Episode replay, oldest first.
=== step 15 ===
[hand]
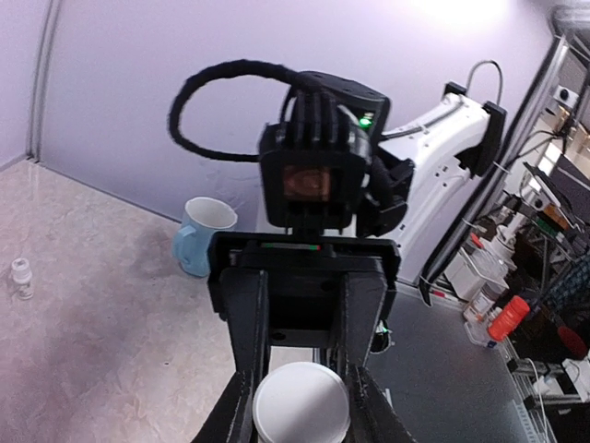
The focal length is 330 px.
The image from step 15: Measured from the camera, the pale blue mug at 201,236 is 46 cm away.
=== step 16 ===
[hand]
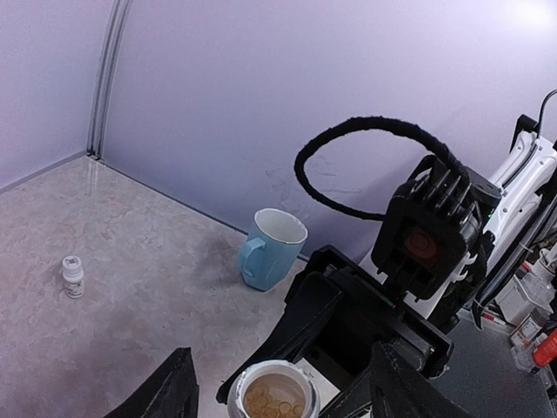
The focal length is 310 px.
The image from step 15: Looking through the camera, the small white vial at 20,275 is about 31 cm away.
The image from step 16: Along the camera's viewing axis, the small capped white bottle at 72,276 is 31 cm out.
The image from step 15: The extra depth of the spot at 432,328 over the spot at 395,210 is 38 cm.
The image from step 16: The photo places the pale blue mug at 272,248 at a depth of 42 cm.
